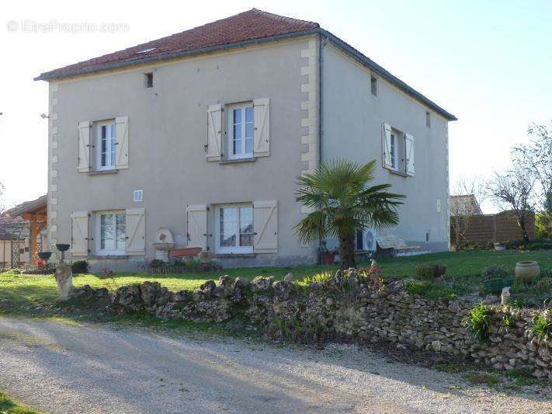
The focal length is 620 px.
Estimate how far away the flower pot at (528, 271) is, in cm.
849.2
